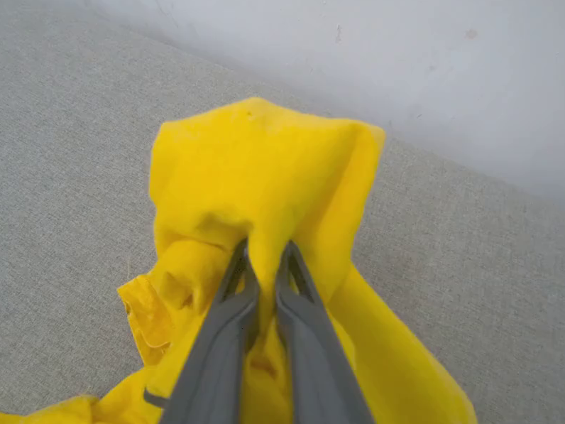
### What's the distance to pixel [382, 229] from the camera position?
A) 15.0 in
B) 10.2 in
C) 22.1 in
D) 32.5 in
B

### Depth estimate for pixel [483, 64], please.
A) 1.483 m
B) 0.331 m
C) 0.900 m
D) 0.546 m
B

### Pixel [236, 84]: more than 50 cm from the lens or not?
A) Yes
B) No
B

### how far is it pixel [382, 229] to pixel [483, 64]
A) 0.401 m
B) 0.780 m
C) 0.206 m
C

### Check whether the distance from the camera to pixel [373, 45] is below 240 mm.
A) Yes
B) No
B

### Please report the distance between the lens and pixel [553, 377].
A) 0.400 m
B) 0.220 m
B

